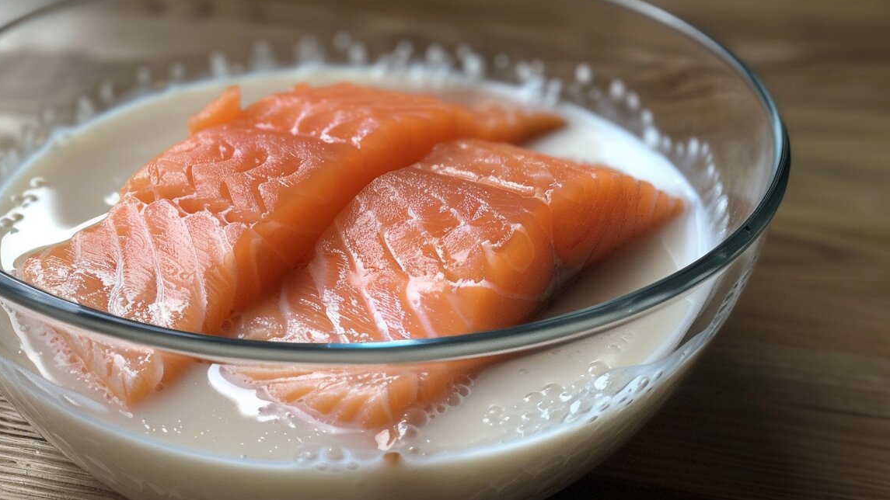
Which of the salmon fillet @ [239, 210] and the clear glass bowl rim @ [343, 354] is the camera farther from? salmon fillet
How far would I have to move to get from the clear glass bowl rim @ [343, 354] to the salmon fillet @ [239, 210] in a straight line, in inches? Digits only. 3.2
